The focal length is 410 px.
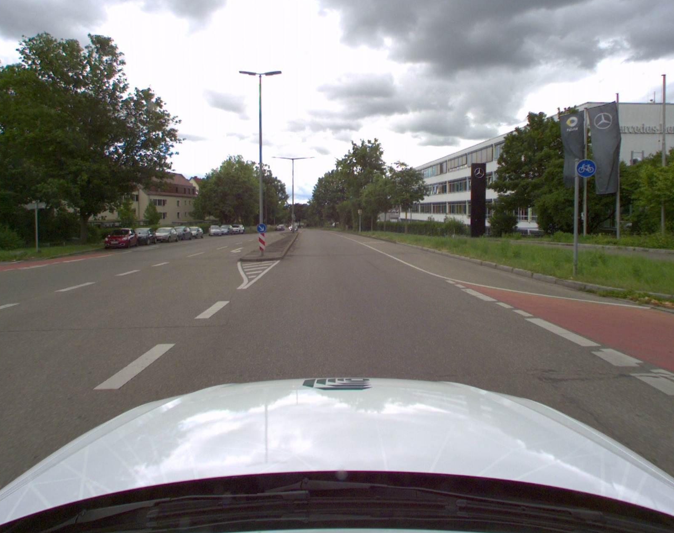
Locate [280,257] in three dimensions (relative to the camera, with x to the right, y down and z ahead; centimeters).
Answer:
(-246, -42, 1781)

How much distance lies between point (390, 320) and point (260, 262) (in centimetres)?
1053

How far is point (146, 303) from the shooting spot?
834 cm

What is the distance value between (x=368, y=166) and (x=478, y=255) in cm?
3906

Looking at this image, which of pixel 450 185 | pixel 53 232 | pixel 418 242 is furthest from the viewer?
pixel 450 185

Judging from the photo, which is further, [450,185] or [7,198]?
[450,185]

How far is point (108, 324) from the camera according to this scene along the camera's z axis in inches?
258

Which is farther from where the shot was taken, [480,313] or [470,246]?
[470,246]

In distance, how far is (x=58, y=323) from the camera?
6.84m

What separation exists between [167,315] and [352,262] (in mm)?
9295

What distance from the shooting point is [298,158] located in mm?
60962

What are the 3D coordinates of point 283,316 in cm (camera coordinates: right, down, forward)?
(-92, 81, 704)

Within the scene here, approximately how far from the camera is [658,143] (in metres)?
36.5

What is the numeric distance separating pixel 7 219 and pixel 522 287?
3732 cm

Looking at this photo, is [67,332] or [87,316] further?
[87,316]

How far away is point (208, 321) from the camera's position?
6.71m

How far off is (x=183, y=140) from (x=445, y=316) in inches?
1226

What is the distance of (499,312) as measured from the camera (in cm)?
711

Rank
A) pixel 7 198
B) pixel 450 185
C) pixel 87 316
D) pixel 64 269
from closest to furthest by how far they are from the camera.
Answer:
pixel 87 316 → pixel 64 269 → pixel 7 198 → pixel 450 185

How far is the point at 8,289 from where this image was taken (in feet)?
35.2

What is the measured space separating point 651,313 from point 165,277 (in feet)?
38.4

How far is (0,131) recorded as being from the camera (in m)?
32.3

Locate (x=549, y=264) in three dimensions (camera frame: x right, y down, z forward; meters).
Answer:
(5.95, -0.08, 11.58)
